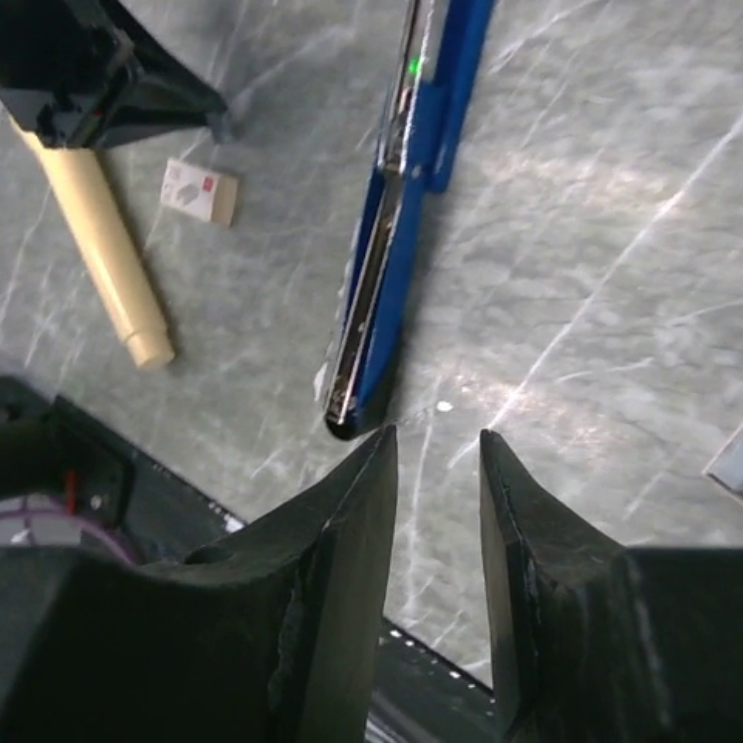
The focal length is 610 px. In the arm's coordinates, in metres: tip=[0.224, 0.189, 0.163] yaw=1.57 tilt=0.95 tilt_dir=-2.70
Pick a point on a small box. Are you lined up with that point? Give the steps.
Small box: pixel (200, 192)
Where the gripper would land if lowered vertically: (617, 394)
Offset right in the image ~ -0.257 m
Offset up in the image ~ 0.117 m
Image right, in the arm's axes = (cos(yaw), sin(yaw)) = (cos(1.57), sin(1.57)) = (0.001, 1.000)
Image up, in the arm's axes = (-sin(yaw), cos(yaw)) = (-1.000, 0.001)
Move = offset right * image right + offset up * image up = -0.257 * (0.001, 1.000) + 0.117 * (-1.000, 0.001) = (-0.117, -0.257) m
Goal = tip + move = (0.224, 0.189) + (-0.117, -0.257) = (0.107, -0.068) m
Length of the move = sqrt((-0.117)**2 + (-0.257)**2) = 0.282 m
Lined up (within 0.02 m)? 0.282 >= 0.02, so no
